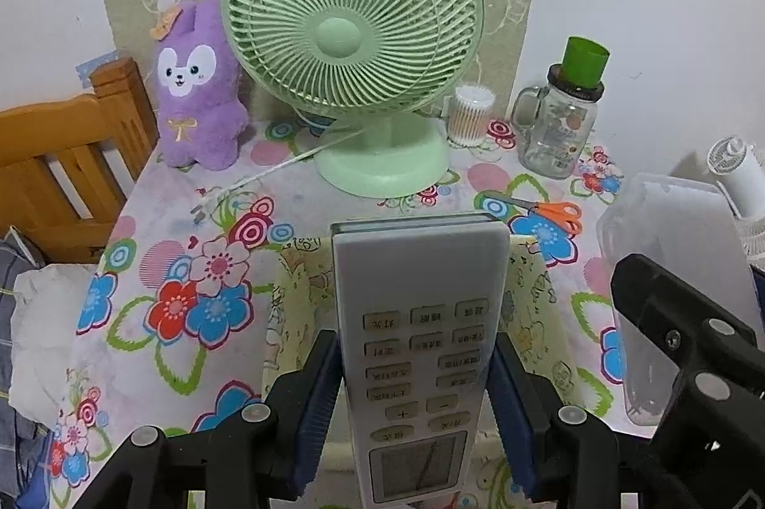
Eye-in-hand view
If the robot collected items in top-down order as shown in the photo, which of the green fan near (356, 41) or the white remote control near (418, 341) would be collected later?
the white remote control
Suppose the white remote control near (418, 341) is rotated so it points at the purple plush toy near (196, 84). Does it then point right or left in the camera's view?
left
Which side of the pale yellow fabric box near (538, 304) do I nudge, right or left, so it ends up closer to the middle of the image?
right
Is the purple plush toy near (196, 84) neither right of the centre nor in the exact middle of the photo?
yes
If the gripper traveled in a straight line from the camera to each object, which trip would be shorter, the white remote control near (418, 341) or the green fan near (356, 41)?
the white remote control
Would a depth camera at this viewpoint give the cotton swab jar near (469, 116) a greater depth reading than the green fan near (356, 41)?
yes
